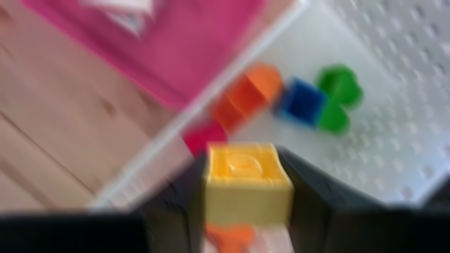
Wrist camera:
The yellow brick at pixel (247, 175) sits 0.02 m from the gripper's fingertips.
